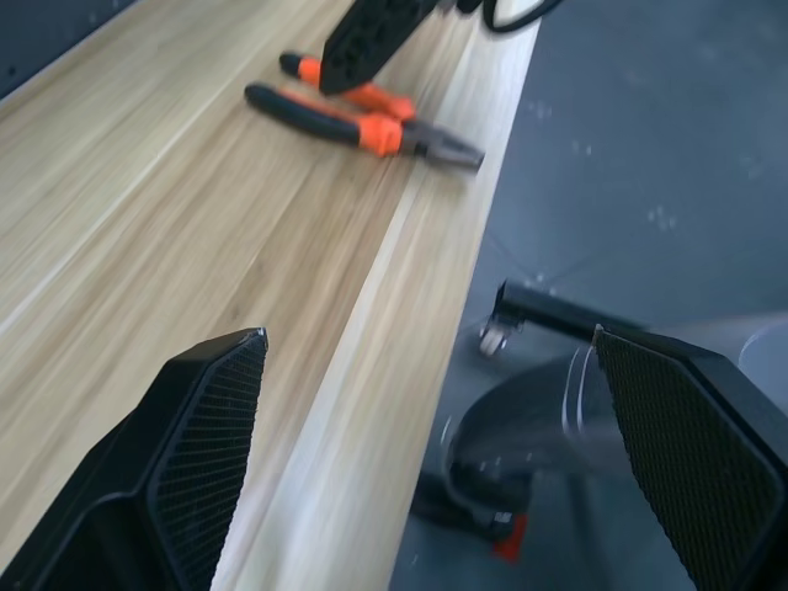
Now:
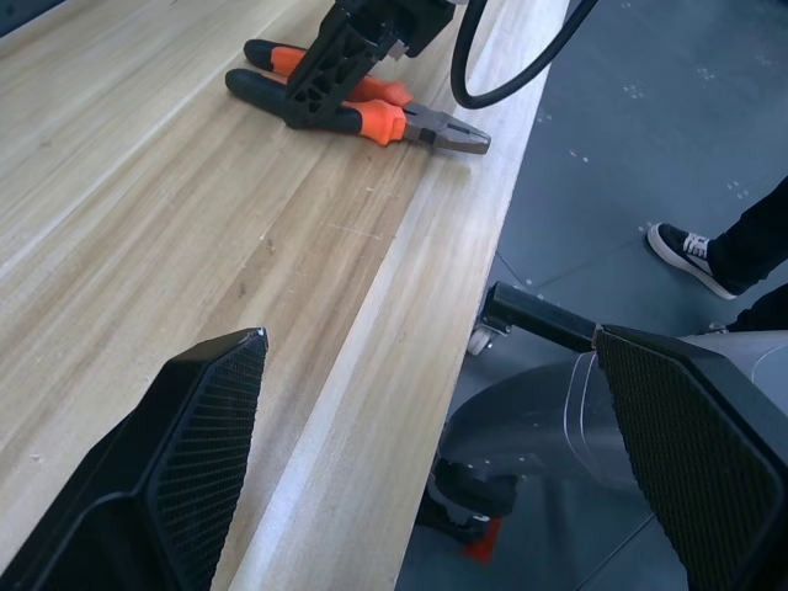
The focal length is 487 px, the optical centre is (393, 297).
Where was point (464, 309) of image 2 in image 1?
[448, 315]
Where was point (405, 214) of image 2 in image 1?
[389, 228]
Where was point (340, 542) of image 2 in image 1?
[335, 543]
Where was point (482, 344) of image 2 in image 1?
[496, 342]
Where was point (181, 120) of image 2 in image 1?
[173, 156]
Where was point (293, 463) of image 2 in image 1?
[289, 472]
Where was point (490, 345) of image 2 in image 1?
[504, 342]
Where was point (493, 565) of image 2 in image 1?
[521, 564]
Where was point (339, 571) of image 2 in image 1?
[335, 570]
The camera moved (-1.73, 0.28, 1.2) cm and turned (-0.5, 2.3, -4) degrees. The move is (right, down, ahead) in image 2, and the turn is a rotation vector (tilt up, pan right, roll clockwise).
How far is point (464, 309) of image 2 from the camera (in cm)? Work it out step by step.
Match in image 1: (448, 315)
Lens distortion: small
Corrected for the turn = (448, 315) rotated by (0.5, -2.3, 4) degrees = (427, 314)
Parallax in x = 427 - 464 = -37 px
Pixels from centre = 427 - 393 = 34 px
Depth = (focal length * move right - pixels from centre * move ahead) / parallax = (487 * (-1.73) - 34 * 1.2) / (-37) = (-842.51 - 40.8) / (-37) = -883.31 / (-37) = 23.9 cm
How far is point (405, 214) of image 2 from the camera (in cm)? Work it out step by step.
Match in image 1: (389, 228)
Lens distortion: small
Corrected for the turn = (389, 228) rotated by (0.5, -2.3, 4) degrees = (374, 223)
Parallax in x = 374 - 405 = -31 px
Pixels from centre = 374 - 393 = -19 px
Depth = (focal length * move right - pixels from centre * move ahead) / parallax = (487 * (-1.73) - (-19) * 1.2) / (-31) = (-842.51 - (-22.8)) / (-31) = -819.71 / (-31) = 26.4 cm
